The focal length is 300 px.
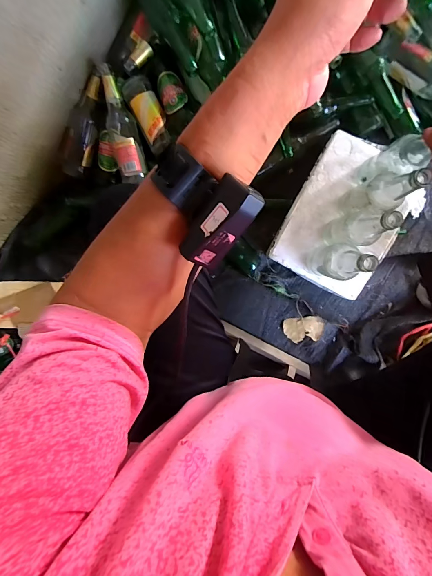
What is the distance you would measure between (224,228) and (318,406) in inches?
10.15

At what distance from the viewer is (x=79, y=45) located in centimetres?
63.4

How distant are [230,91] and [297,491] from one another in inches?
11.93

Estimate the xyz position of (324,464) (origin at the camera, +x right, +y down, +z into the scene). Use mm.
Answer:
(96, 155, 268)

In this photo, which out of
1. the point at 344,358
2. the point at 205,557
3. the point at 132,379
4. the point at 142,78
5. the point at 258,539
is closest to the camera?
the point at 205,557

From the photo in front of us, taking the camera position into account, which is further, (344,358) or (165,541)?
(344,358)

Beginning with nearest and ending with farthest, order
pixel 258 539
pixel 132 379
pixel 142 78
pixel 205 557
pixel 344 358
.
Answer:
pixel 205 557, pixel 258 539, pixel 132 379, pixel 142 78, pixel 344 358

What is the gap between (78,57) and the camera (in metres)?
0.653

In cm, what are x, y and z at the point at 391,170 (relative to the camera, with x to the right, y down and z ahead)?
(31.2, -20.8, 54.1)

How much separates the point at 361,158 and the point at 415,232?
0.899 feet

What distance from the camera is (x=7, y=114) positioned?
594mm

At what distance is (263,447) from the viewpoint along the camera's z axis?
27.3 cm

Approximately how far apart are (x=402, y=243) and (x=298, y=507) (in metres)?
0.764

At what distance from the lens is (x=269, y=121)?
225 millimetres

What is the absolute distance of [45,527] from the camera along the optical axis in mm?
159

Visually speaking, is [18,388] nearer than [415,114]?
Yes

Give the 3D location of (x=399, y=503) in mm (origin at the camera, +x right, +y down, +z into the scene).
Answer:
(143, 167, 236)

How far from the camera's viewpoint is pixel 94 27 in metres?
0.640

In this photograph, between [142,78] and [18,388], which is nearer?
[18,388]

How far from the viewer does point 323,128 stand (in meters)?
0.746

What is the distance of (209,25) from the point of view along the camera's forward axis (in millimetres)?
543

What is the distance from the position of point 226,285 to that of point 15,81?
59.9 centimetres

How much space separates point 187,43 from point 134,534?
0.778 meters
